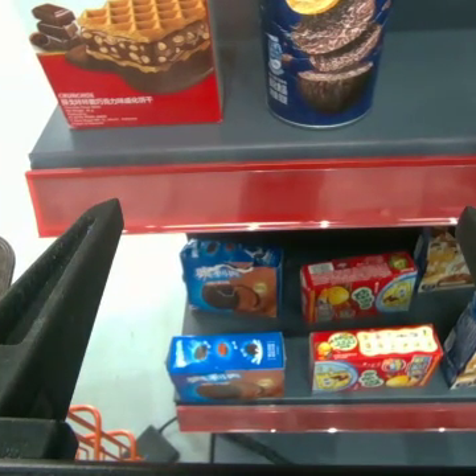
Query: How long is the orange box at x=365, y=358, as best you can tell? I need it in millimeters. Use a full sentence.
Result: Measured along its longest side, the orange box at x=365, y=358 is about 142 mm.
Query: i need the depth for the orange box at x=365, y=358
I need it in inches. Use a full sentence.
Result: The z-distance from the camera to the orange box at x=365, y=358 is 18.1 in.
